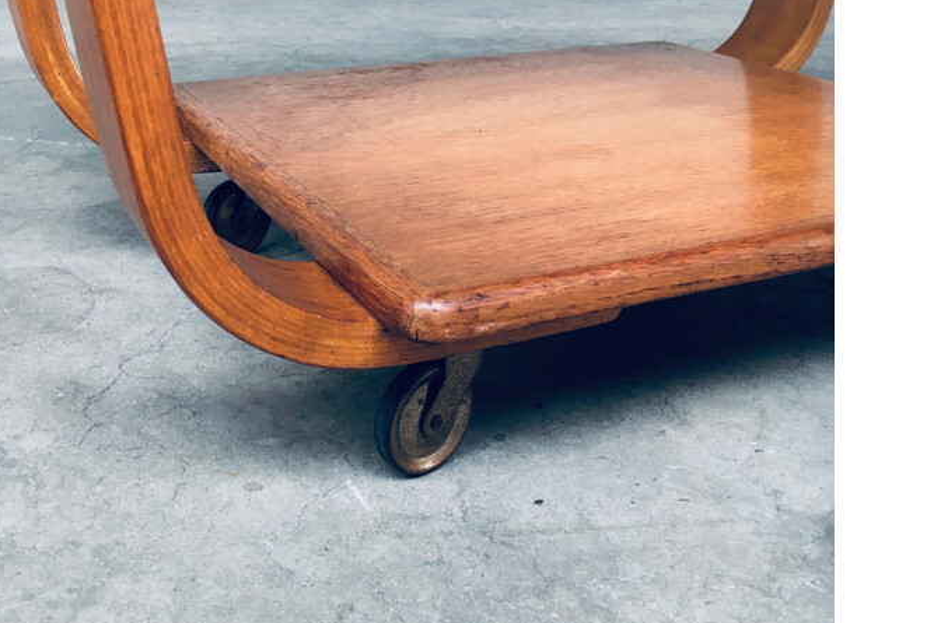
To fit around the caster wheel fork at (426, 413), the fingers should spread 4.2 cm.
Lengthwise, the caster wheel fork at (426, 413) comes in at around 6.5 cm.
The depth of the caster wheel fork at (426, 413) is 83.3 cm.
